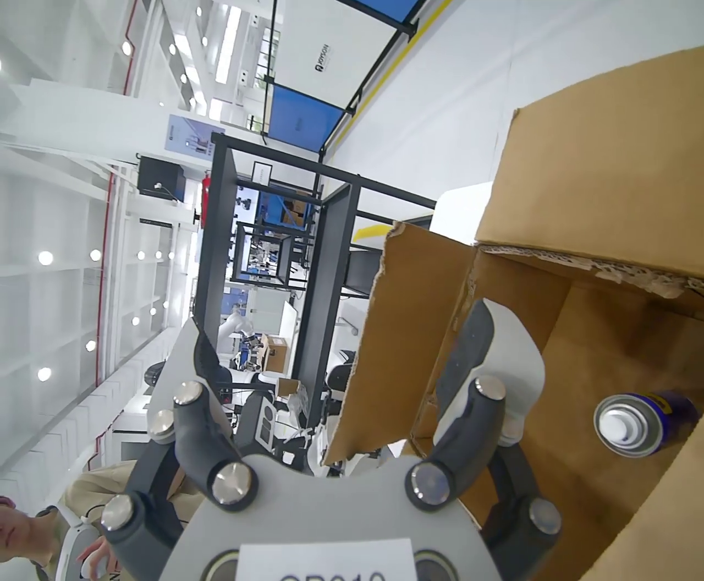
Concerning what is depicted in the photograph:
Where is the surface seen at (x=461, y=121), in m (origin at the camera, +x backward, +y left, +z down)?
(-1.405, -0.618, -0.853)

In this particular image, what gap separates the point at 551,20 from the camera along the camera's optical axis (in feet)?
3.214

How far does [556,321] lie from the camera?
308 mm

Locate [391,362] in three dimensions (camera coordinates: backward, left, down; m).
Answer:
(-0.268, -0.045, 0.084)

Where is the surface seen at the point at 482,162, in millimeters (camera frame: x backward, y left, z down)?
(-1243, -644, -557)

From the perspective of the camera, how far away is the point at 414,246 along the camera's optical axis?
239 millimetres

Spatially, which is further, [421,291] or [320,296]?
[320,296]

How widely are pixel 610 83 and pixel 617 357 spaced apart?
24.9 cm

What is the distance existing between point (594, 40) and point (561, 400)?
1275 mm

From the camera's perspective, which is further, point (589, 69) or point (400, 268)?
point (589, 69)

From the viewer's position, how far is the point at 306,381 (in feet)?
2.733

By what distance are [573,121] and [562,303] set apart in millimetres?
216

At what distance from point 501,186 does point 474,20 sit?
1964 mm

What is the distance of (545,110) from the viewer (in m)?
0.193

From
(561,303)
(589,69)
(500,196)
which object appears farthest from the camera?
(589,69)

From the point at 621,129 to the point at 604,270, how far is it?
85 millimetres

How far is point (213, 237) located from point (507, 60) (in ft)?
5.032

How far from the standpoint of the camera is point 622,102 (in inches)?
5.57

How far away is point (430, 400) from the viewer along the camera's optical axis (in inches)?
11.34

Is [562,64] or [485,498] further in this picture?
[562,64]

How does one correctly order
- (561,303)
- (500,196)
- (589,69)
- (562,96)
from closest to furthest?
1. (562,96)
2. (500,196)
3. (561,303)
4. (589,69)

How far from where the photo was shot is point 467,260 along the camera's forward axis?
25.8cm

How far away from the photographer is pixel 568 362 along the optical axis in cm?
29.0
